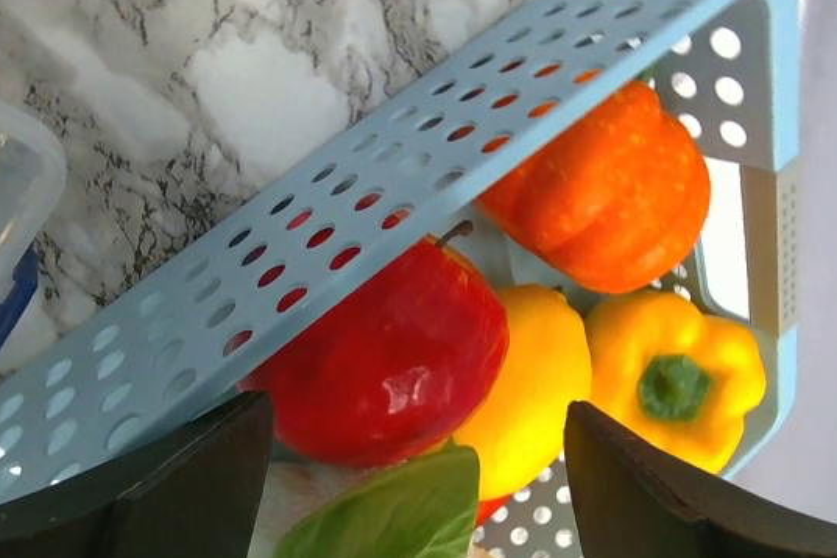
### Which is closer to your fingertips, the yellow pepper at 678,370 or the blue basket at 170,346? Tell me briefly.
the blue basket

